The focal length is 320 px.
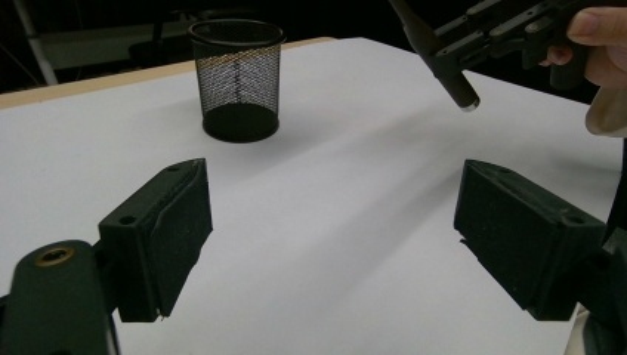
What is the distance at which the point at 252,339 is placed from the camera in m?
0.176

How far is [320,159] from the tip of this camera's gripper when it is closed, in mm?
210

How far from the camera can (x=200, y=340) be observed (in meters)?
0.172

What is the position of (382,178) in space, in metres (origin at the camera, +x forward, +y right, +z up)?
(0.305, 0.066, -0.001)

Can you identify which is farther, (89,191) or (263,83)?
(263,83)

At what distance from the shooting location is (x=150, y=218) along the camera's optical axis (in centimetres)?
7.0

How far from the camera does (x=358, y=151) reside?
0.339 meters

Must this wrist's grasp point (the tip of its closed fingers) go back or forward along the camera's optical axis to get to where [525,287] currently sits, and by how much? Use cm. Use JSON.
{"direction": "back", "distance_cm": 3.3}

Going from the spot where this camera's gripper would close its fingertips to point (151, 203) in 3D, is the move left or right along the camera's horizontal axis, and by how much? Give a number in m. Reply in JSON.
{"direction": "left", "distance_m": 0.047}

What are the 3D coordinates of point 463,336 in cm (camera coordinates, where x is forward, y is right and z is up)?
(18.8, 8.9, -9.4)

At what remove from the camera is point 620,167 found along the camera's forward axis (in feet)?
1.191

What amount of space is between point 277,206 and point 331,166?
7.8 cm

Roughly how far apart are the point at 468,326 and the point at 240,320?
13.7 centimetres

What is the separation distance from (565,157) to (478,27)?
8.37 inches

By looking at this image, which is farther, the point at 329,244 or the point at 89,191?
the point at 89,191

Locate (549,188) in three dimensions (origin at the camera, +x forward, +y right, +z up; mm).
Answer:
(318, 236, -11)

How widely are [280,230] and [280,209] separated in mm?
22

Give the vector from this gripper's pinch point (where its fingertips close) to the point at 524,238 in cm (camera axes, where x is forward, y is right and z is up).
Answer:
(-3.4, 4.2, -1.3)

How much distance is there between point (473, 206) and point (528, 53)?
8.10 inches

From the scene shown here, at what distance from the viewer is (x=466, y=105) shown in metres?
0.286

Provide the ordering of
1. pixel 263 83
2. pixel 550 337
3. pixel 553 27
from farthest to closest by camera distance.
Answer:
pixel 263 83 → pixel 553 27 → pixel 550 337

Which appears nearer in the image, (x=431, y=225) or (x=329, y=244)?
(x=329, y=244)

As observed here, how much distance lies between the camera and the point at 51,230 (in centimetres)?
22.1

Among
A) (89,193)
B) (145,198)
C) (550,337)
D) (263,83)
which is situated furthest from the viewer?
(263,83)

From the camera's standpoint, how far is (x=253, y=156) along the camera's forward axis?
315 mm

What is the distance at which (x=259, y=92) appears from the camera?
30.7cm

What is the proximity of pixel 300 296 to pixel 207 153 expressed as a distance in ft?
0.577
